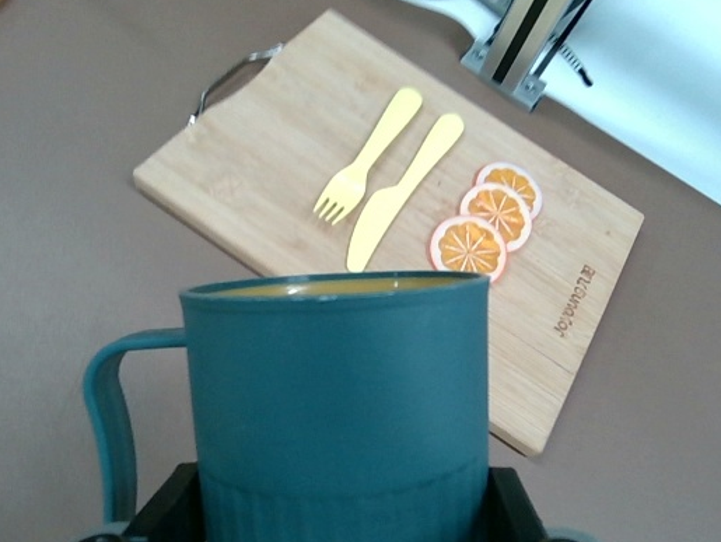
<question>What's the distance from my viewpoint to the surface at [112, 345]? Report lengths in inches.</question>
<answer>The depth is 5.9 inches.</answer>
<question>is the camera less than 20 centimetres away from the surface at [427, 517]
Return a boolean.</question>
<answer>true</answer>
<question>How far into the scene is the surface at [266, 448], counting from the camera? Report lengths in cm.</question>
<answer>It's 11.5 centimetres away.</answer>
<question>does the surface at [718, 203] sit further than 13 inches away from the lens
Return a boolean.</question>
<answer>true</answer>
